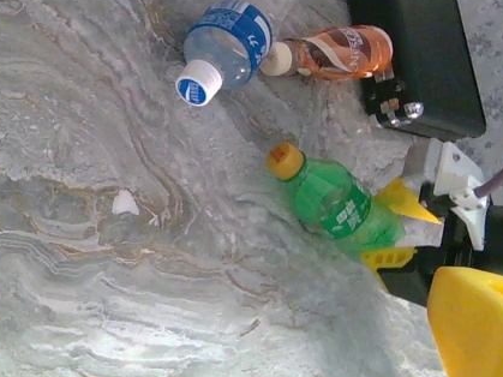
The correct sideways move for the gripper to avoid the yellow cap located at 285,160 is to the left.
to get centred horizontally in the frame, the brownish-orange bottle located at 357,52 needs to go left.
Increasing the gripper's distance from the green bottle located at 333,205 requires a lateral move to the left.
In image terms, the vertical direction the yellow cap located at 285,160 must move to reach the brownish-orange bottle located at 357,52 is up.
